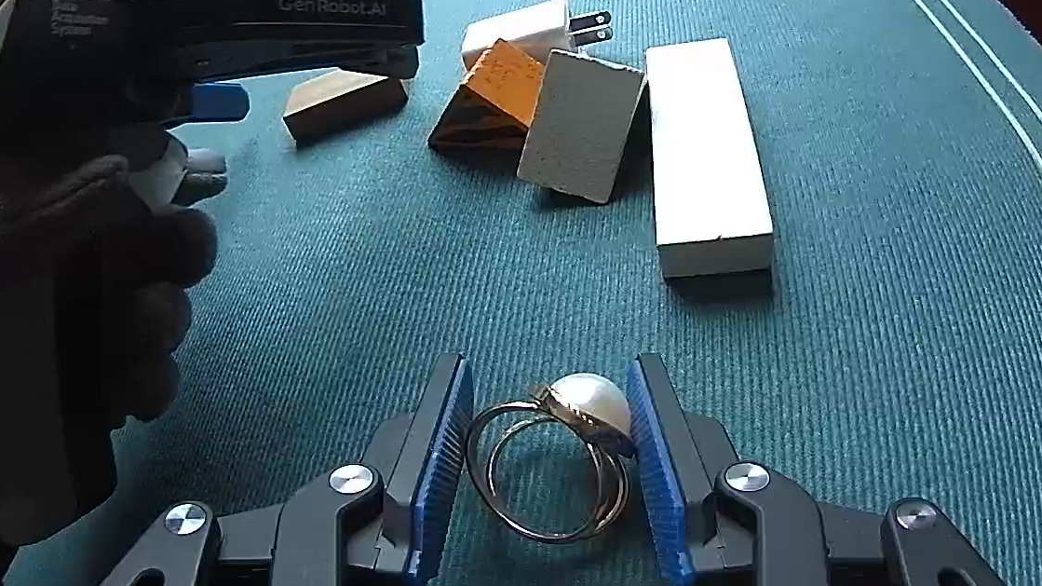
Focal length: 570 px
How much jaw opening does the long white block located at (713, 223) require? Measure in cm. Roughly is fine.

3

Camera-to-long white block located at (713, 223) range? Measure in cm. Roughly is fine.

14

Looking at this photo, what's the depth of the white plug located at (537, 29)? Measure in cm. Roughly is fine.

21

